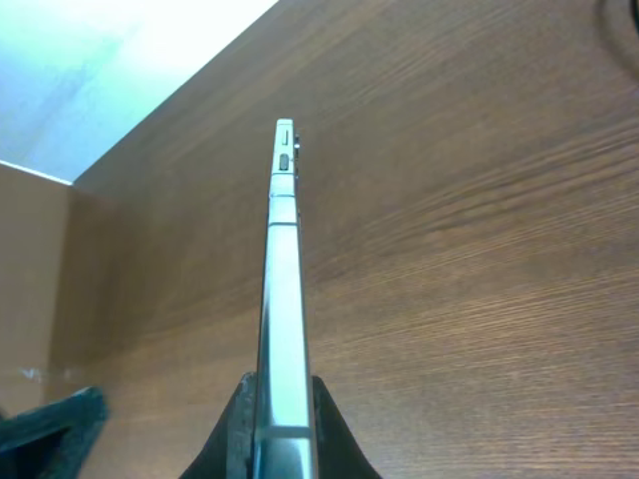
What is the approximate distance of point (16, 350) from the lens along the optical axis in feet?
2.439

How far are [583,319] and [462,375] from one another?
0.089m

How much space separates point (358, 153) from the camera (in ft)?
1.443

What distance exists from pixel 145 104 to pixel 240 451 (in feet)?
2.600

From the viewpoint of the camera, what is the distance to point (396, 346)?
361 millimetres

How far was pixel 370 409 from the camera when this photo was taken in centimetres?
36.0

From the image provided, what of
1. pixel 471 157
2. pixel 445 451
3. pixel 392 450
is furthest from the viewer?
pixel 471 157

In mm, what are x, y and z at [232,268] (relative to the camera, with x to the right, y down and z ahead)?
(-105, 34, 514)

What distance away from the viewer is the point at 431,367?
0.339m

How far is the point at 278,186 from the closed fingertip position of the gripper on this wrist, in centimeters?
5.4

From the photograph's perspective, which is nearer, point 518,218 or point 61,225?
point 518,218

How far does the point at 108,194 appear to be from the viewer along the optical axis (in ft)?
2.590

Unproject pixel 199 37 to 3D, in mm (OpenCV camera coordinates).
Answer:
(-181, -303, 635)

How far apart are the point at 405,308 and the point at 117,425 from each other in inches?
17.95

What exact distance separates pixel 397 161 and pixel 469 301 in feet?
0.480

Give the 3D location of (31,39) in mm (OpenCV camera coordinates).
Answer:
(-422, -294, 599)

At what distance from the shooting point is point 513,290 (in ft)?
1.044

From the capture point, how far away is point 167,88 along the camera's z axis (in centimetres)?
71.6

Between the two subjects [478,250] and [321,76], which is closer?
[478,250]

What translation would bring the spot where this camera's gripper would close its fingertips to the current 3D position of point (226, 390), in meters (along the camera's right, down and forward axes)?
(-0.094, 0.130, 0.370)

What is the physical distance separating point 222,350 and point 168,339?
0.366 ft

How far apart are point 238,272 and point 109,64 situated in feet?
1.382

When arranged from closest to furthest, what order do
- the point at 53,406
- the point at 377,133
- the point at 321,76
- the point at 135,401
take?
1. the point at 53,406
2. the point at 377,133
3. the point at 321,76
4. the point at 135,401

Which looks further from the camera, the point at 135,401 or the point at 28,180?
the point at 28,180

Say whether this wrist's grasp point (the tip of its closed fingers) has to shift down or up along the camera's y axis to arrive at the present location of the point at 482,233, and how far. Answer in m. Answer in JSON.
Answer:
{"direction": "up", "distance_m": 0.039}

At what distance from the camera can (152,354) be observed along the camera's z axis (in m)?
0.569

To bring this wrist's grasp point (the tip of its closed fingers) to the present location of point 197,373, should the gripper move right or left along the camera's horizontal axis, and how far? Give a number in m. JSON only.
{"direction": "left", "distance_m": 0.137}
